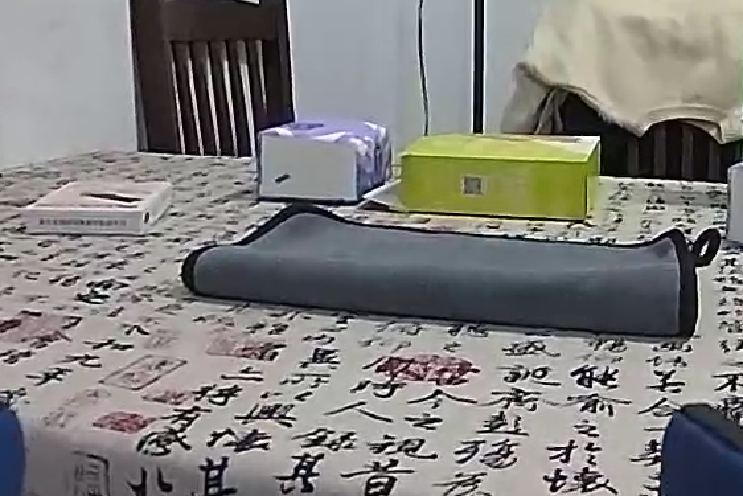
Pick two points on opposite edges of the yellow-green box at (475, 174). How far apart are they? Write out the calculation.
Actual span ~ 17.1 cm
Edges: (400, 173), (597, 178)
Span in pixels = sqrt((597 - 400)**2 + (178 - 173)**2) = 197 px
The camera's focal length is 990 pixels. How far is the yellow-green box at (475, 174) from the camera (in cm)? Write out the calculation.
Distance = focal length * actual span / span in pixels = 990 * 17.1 / 197 = 85.9 cm
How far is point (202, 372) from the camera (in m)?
0.453
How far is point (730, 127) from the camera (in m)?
1.659
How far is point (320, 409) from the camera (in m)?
0.408
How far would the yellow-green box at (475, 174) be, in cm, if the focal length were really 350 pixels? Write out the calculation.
Distance = focal length * actual span / span in pixels = 350 * 17.1 / 197 = 30.4 cm
